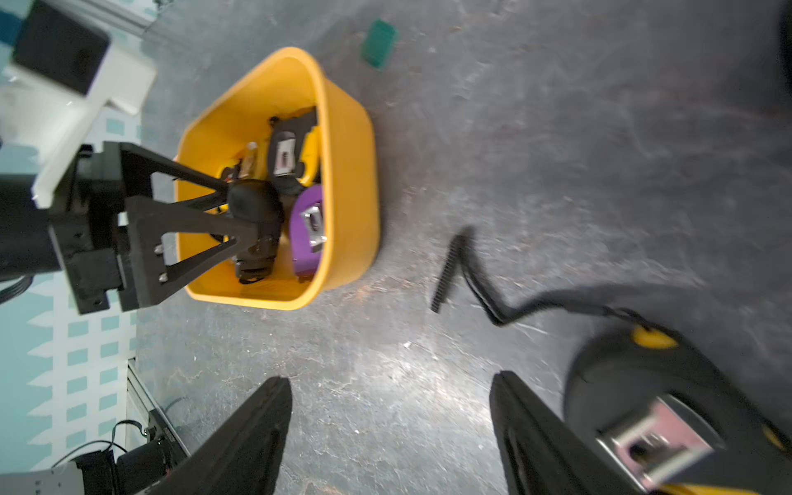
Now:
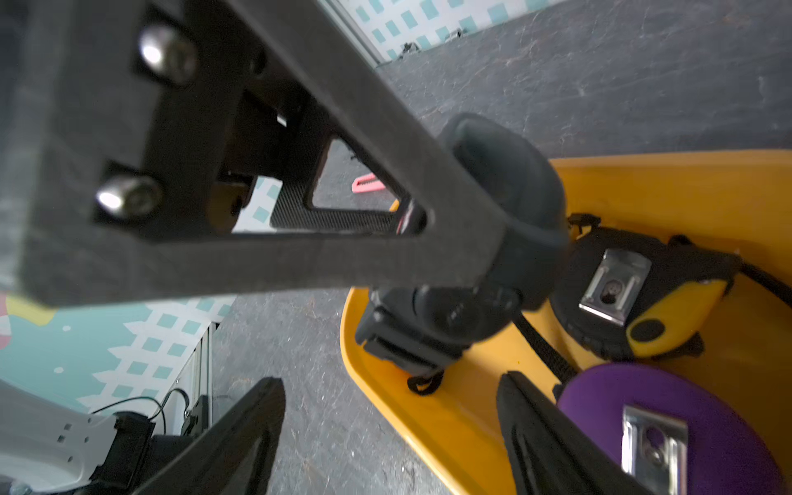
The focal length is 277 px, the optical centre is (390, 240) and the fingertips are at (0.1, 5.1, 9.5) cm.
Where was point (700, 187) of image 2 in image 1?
[287, 79]
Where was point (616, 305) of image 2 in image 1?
[288, 166]
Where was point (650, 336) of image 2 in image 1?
[304, 173]
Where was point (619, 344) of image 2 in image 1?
[297, 185]
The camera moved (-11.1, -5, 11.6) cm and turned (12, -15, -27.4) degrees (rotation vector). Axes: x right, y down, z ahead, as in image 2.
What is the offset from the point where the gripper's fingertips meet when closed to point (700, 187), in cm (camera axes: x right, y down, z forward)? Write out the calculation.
In image 1: (287, 79)
Lens distortion: small
With the camera's turn undone = (287, 79) rotated by (-12, 15, 27.4) degrees = (429, 141)
Parallax in x = 429 − 700 = -271 px
Pixels from centre = 429 − 390 = 39 px
Depth = (focal length × move right − pixels from centre × move ahead) / parallax = (277 × (-11.1) − 39 × 11.6) / (-271) = (-3074.7 − 452.4) / (-271) = -3527.1 / (-271) = 13.0 cm
Right of the camera ≈ 14.6 cm
Down from the camera ≈ -2.3 cm
From the fingertips = (right, down, depth) − fingertips = (14.6, -2.3, 13.0) − (0.1, 5.1, 9.5) = (14.5, -7.4, 3.5) cm
Between the fingers? no
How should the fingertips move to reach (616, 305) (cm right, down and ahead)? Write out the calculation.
In image 1: (288, 166)
Lens distortion: small
With the camera's turn undone = (288, 166) rotated by (-12, 15, 27.4) degrees = (393, 207)
Parallax in x = 393 − 616 = -223 px
Pixels from centre = 393 − 390 = 3 px
Depth = (focal length × move right − pixels from centre × move ahead) / parallax = (277 × (-11.1) − 3 × 11.6) / (-223) = (-3074.7 − 34.8) / (-223) = -3109.5 / (-223) = 13.9 cm
Right of the camera ≈ 11.4 cm
Down from the camera ≈ 3.0 cm
From the fingertips = (right, down, depth) − fingertips = (11.4, 3.0, 13.9) − (0.1, 5.1, 9.5) = (11.3, -2.1, 4.4) cm
Between the fingers? no
